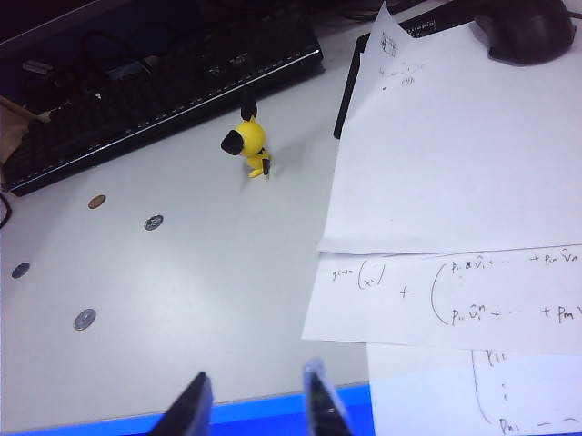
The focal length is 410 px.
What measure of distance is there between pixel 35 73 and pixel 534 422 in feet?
2.345

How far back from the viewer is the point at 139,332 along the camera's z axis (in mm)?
300

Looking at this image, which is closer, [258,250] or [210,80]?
[258,250]

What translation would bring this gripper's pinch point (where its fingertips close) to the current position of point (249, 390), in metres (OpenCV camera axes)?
(-0.018, 0.062, 0.142)

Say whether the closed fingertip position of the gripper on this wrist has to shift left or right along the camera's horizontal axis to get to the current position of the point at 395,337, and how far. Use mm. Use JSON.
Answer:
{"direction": "right", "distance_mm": 63}

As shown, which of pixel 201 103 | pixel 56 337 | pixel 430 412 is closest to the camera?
pixel 430 412

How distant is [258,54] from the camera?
1.595 ft

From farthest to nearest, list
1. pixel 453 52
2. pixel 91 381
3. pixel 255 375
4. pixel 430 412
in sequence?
1. pixel 453 52
2. pixel 91 381
3. pixel 255 375
4. pixel 430 412

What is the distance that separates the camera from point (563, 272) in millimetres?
220

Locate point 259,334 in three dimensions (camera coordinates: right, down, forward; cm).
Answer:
(-2.3, 7.5, 26.1)

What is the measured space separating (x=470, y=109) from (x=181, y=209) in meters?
0.269

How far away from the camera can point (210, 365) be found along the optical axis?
25.9 centimetres

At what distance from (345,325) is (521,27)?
297mm

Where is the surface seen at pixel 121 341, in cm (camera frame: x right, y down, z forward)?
(-12.6, 9.1, 30.0)

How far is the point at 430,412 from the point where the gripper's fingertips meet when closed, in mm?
136

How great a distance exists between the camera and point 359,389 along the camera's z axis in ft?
0.712

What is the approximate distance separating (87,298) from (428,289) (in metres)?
0.274

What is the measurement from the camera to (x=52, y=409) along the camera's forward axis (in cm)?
28.0

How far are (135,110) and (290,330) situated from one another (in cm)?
37.3

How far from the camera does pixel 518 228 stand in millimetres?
248

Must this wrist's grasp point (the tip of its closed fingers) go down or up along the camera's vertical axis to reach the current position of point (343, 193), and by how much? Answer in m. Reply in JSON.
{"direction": "up", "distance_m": 0.056}

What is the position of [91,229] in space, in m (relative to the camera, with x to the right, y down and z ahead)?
(-0.209, 0.013, 0.424)

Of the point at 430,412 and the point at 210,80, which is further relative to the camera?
the point at 210,80

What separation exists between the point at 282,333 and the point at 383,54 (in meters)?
0.307

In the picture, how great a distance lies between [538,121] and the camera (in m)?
0.303

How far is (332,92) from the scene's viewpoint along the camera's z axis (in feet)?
1.464

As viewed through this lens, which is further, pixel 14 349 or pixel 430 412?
pixel 14 349
